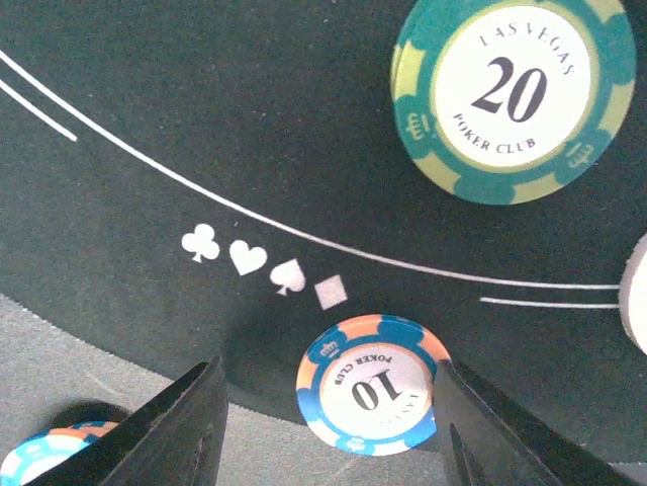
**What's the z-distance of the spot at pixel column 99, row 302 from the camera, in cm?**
The camera is 9.9 centimetres from the spot at pixel column 99, row 302.

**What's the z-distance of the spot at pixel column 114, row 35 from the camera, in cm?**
The camera is 8.0 centimetres from the spot at pixel column 114, row 35.

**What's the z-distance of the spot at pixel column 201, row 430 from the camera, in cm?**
The camera is 7.8 centimetres from the spot at pixel column 201, row 430.

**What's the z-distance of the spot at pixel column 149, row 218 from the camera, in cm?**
The camera is 9.2 centimetres from the spot at pixel column 149, row 218.

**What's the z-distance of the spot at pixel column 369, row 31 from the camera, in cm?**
The camera is 7.8 centimetres from the spot at pixel column 369, row 31.

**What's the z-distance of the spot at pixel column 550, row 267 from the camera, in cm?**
The camera is 9.0 centimetres from the spot at pixel column 550, row 267.

